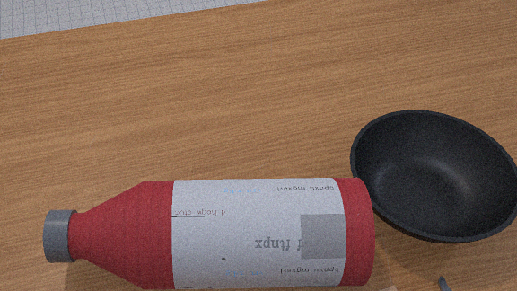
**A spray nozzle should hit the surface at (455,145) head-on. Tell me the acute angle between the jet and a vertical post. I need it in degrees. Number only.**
54

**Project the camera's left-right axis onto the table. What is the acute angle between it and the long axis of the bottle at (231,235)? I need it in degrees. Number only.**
4

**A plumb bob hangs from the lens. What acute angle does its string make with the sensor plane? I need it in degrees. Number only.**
48

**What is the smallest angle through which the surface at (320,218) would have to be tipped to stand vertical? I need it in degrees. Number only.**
71

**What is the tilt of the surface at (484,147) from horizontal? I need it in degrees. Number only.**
65

